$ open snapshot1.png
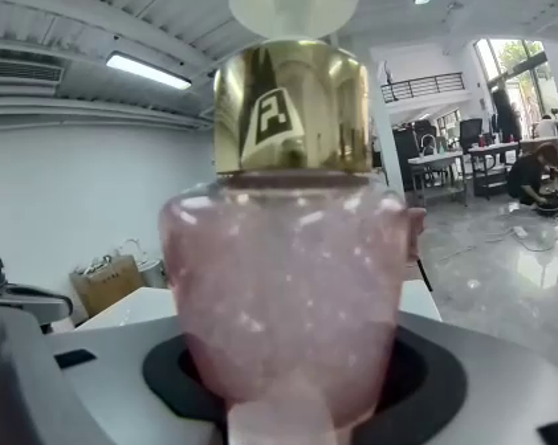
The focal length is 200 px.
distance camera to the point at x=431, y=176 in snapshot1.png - 2.8 metres
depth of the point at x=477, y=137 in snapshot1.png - 2.1 metres
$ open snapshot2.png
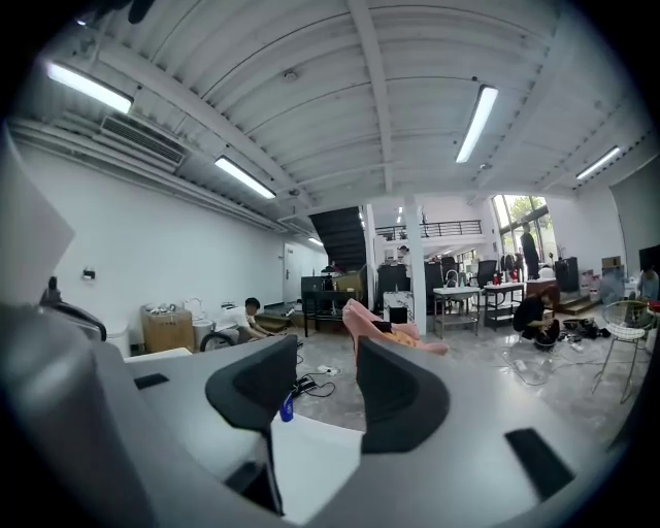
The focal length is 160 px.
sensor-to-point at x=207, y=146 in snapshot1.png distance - 4.6 metres
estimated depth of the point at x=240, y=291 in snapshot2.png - 3.4 metres
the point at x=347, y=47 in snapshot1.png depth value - 2.3 metres
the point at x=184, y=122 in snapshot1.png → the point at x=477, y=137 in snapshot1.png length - 5.3 metres
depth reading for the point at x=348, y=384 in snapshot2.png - 1.3 metres
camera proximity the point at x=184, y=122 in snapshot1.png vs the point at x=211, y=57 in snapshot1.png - The point at x=211, y=57 in snapshot1.png
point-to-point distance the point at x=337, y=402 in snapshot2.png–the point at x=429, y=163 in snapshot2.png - 3.5 metres
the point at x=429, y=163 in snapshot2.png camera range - 2.2 metres
